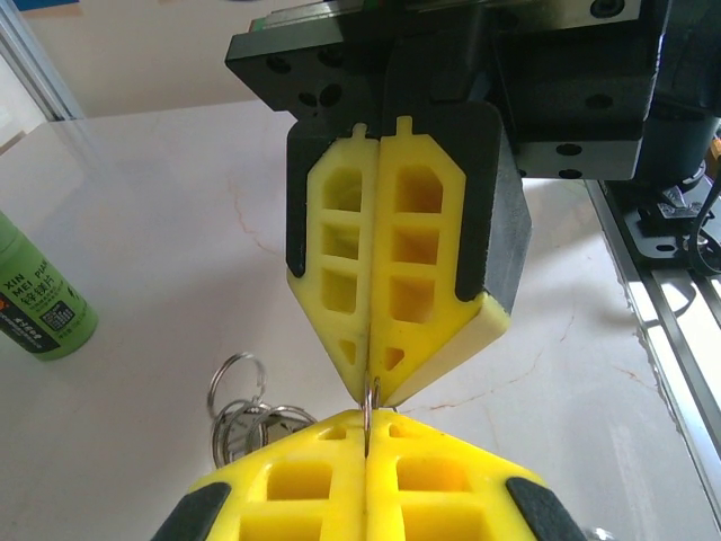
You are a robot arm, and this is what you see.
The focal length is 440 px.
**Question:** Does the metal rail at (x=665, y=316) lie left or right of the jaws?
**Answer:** right

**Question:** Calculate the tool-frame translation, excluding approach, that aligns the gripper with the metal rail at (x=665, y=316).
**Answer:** 18.2 cm right, then 6.8 cm down

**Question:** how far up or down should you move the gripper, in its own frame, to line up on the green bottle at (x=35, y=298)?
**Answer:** 6.8 cm down

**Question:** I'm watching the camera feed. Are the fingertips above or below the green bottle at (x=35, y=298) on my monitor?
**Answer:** below

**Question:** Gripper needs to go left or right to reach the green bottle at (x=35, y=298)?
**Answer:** left

